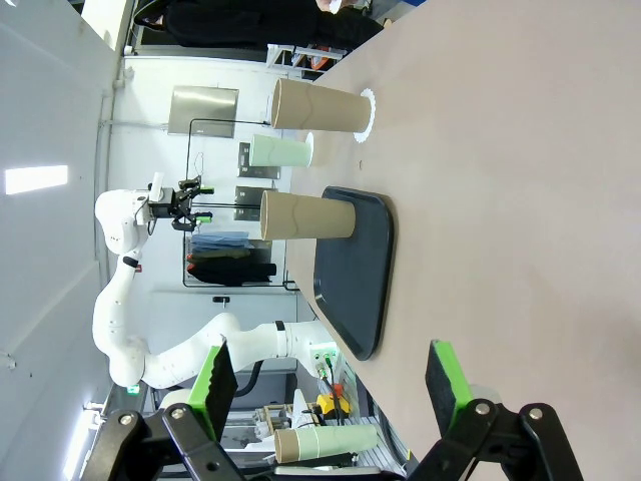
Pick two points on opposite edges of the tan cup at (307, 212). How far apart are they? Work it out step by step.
Physical span ≈ 6.9 cm
Edge pixels: (307, 196), (307, 237)
Span in the image = 237 − 196 = 41 px
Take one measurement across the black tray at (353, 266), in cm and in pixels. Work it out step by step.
Physical span ≈ 26.3 cm
Edge pixels: (344, 340), (360, 191)
Span in the image = √((360 − 344)² + (340 − 191)²) = 150 px
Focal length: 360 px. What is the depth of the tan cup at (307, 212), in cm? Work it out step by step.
Depth = focal length × physical span ÷ span in the image = 360 × 6.9 ÷ 41 = 60.6 cm
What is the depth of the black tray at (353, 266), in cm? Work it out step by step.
Depth = focal length × physical span ÷ span in the image = 360 × 26.3 ÷ 150 = 63.1 cm
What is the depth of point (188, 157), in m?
3.94
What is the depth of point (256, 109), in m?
4.05
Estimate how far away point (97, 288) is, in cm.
367.5
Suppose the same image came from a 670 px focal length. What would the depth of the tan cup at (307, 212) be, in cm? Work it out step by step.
Depth = focal length × physical span ÷ span in the image = 670 × 6.9 ÷ 41 = 112.8 cm
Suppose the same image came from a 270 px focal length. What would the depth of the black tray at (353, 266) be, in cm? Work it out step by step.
Depth = focal length × physical span ÷ span in the image = 270 × 26.3 ÷ 150 = 47.3 cm
